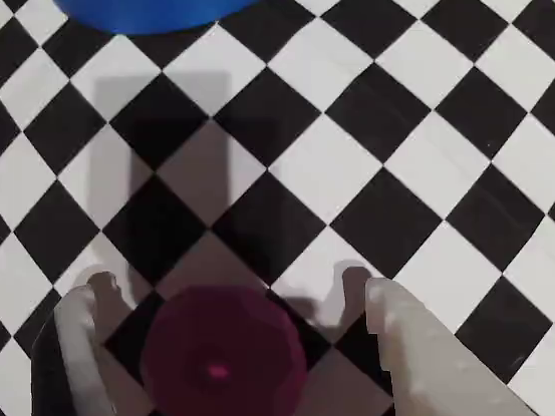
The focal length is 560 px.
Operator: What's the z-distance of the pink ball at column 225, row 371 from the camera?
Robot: approx. 3.7 inches
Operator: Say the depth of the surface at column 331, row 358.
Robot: approx. 4.8 inches
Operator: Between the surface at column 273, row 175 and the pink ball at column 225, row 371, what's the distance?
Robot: approx. 2.1 inches
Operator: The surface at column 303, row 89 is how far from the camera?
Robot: approx. 5.4 inches
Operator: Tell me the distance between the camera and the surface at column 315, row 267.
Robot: approx. 5.0 inches
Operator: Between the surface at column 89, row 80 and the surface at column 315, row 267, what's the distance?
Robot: approx. 3.1 inches
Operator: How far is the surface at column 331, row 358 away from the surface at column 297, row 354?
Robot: approx. 0.9 inches
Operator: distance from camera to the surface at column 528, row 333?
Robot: approx. 4.8 inches
